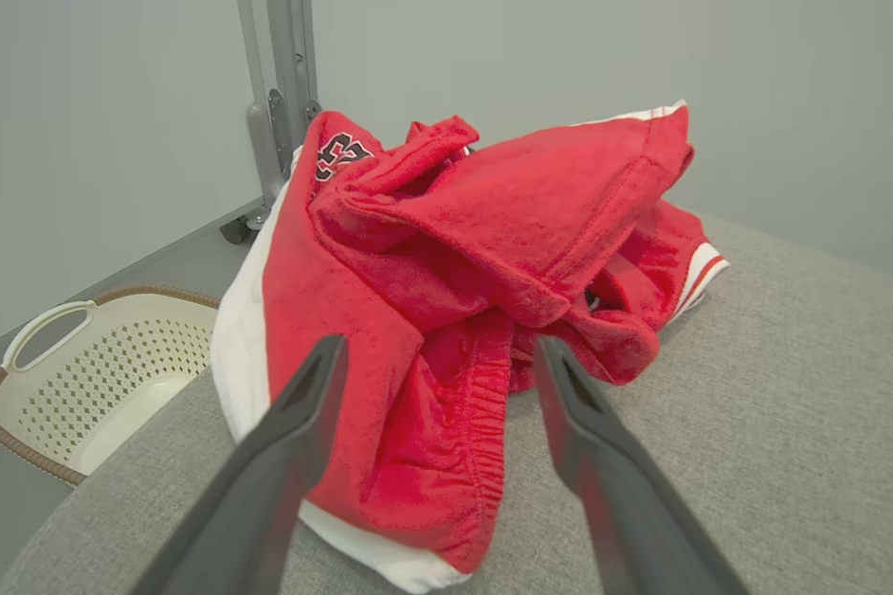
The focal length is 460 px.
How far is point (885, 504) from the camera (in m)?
0.19
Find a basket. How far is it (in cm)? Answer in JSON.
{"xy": [63, 405], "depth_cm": 54.3}
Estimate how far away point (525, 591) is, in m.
0.16
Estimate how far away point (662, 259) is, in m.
0.23
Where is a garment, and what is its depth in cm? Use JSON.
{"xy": [442, 252], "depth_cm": 15.9}
